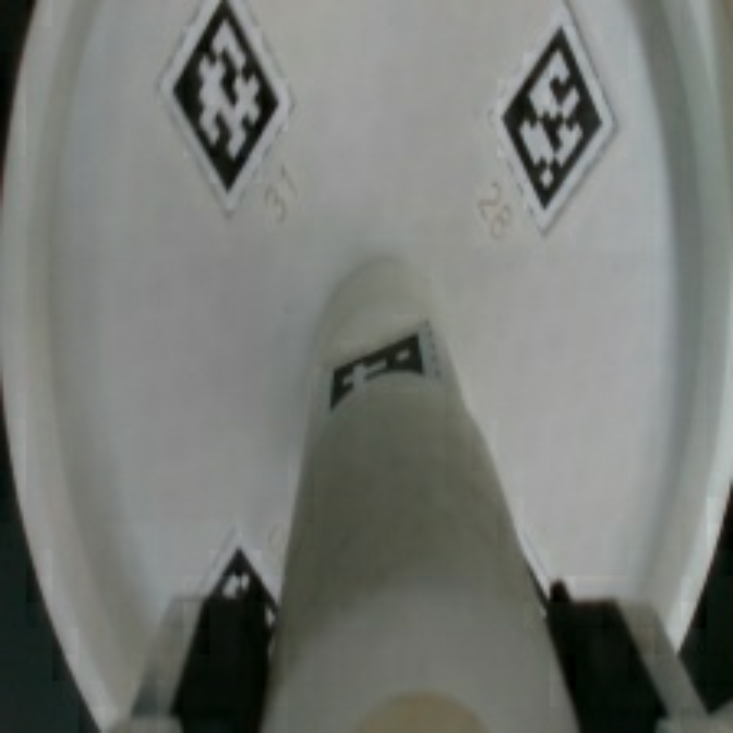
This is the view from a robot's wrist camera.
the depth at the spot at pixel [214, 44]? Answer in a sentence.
From where the picture was taken, the spot at pixel [214, 44] is about 137 millimeters away.
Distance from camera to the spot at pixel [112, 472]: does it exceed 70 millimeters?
Yes.
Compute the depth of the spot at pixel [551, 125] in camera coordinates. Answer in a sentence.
From where the picture was taken, the spot at pixel [551, 125] is about 145 millimeters away.
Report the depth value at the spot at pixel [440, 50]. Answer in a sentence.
From where the picture was taken, the spot at pixel [440, 50] is about 141 millimeters away.
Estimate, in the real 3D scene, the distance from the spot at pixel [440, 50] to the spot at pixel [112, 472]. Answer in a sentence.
The spot at pixel [440, 50] and the spot at pixel [112, 472] sit about 118 millimeters from each other.
